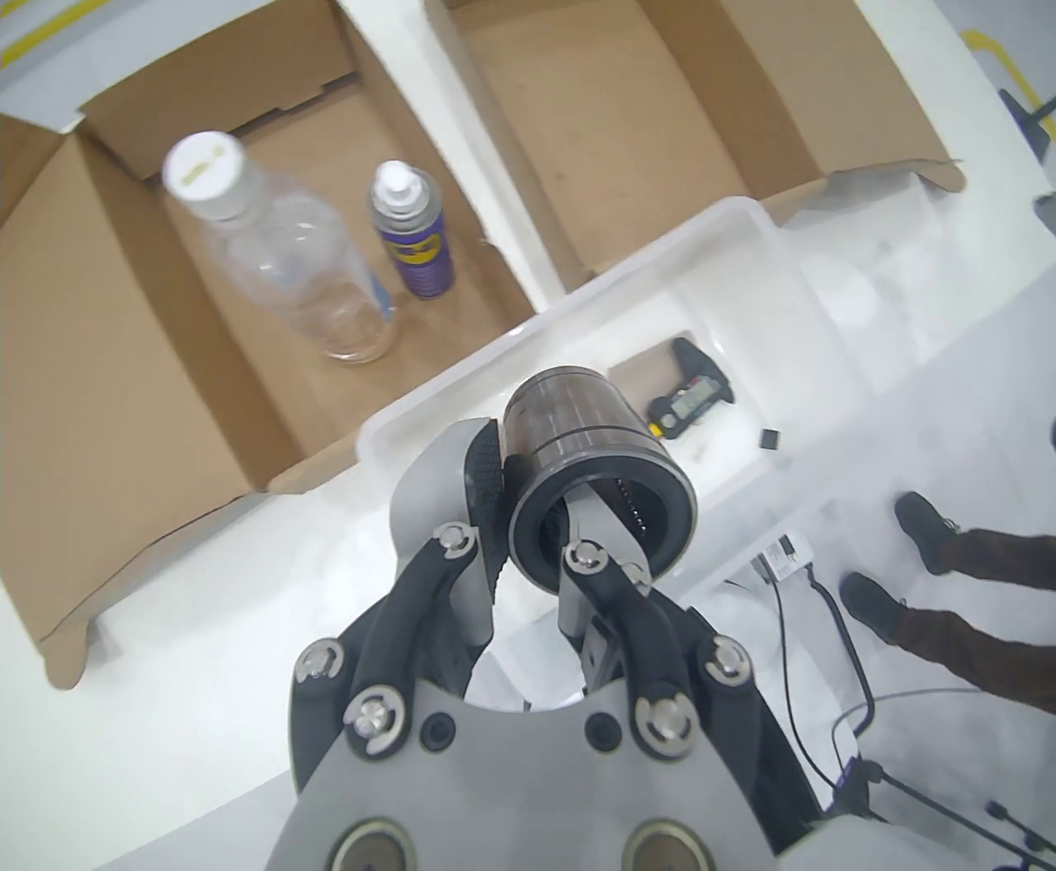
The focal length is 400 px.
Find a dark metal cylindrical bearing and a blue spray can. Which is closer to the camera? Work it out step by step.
Dark metal cylindrical bearing: at (578, 436), depth ≈ 11.8 cm
Blue spray can: at (413, 235), depth ≈ 23.5 cm
Compare the depths: 11.8 < 23.5
Closer to the camera: dark metal cylindrical bearing
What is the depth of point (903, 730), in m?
1.05
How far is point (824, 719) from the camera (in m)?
0.71
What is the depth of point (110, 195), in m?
0.26
